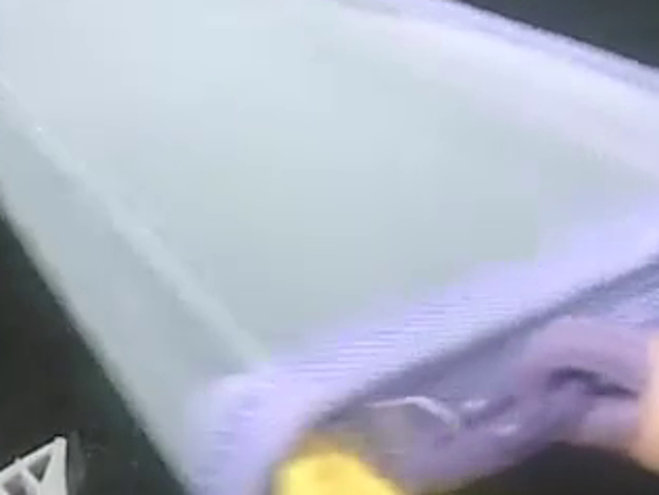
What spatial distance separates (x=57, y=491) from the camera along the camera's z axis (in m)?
0.11

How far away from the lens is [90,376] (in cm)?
21.2

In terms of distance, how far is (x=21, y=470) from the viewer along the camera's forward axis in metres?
0.11

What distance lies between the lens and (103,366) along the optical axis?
8.46 inches

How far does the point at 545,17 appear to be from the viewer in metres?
0.34

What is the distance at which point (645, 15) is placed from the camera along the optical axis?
1.120 feet
